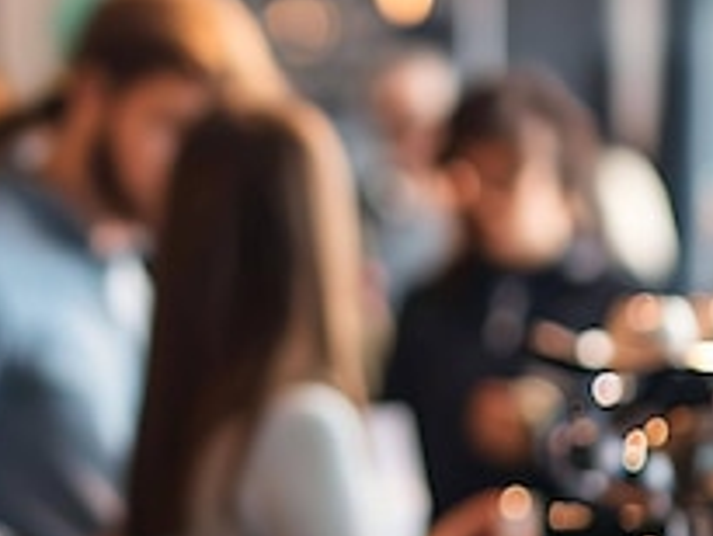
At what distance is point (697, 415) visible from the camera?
3.54 metres

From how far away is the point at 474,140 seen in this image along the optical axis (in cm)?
569

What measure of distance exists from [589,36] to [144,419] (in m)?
7.23

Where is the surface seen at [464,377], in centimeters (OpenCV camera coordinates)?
(19, 19, 556)

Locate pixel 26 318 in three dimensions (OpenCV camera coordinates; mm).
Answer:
(-490, 75, 4692)

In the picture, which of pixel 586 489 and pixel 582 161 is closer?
pixel 586 489

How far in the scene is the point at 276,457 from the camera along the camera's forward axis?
3840mm

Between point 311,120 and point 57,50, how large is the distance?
22.8 ft

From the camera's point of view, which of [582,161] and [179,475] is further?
[582,161]

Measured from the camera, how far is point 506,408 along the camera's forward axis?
530 cm

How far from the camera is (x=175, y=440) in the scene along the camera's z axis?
3.96 metres

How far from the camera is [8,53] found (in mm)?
10907

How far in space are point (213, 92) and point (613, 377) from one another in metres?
0.91

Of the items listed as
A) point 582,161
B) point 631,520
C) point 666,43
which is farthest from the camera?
point 666,43

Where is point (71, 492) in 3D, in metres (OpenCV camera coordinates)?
(-0.43, 0.34, 4.72)

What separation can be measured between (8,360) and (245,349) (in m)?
0.89

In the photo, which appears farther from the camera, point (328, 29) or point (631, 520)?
point (328, 29)

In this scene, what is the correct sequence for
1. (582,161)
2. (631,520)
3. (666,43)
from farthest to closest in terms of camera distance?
(666,43), (582,161), (631,520)

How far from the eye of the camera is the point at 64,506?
473 cm

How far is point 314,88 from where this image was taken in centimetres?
1109

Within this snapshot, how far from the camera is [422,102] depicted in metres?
9.30

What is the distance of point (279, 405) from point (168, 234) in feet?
0.88

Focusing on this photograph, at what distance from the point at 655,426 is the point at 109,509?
1256 mm
